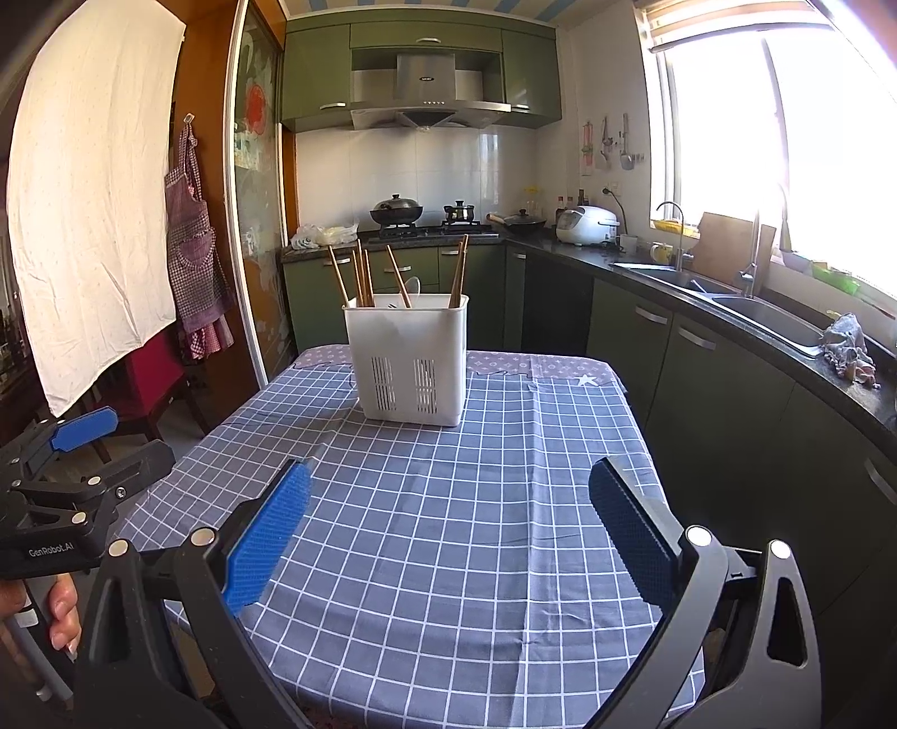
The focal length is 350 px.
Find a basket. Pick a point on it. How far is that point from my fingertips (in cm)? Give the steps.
Where the fingertips would meet: at (448, 465), depth ≈ 12.9 cm
Basket: at (409, 355), depth ≈ 40.3 cm
Forward = object depth - fingertip depth = 40.3 - 12.9 = 27.4 cm
Right of the fingertips ≈ -4.3 cm
Down from the fingertips ≈ -5.3 cm
Total distance = √(forward² + right² + down²) = √(27.4² + (-4.3)² + (-5.3)²) = 28.2 cm
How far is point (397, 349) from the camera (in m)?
0.402
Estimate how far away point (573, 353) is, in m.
1.354
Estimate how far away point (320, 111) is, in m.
1.484
